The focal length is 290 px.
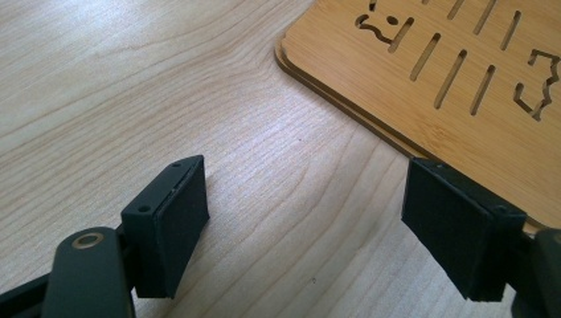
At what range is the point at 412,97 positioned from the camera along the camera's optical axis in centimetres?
12.4

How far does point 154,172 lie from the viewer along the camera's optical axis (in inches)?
4.20

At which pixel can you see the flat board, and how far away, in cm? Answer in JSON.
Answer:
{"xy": [429, 73], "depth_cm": 13.0}

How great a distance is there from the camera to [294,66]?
0.12 meters

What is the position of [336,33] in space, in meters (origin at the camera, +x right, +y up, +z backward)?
(0.026, 0.057, -0.131)

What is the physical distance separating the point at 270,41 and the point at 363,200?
8.4 centimetres

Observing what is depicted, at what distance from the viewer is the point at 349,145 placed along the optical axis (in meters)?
0.12

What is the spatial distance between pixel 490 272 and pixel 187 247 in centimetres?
7.3

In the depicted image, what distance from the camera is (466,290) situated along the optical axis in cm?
6.6

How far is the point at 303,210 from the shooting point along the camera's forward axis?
10.8 centimetres

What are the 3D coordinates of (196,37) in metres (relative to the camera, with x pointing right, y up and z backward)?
(-0.039, 0.056, -0.131)

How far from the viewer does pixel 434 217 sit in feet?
0.26

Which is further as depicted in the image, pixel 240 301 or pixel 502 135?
pixel 502 135

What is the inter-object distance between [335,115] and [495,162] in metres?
0.07

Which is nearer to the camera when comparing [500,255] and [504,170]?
[500,255]

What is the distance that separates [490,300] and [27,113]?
159 mm

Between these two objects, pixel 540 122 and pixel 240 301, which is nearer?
pixel 240 301

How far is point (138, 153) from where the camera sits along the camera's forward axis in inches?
4.28
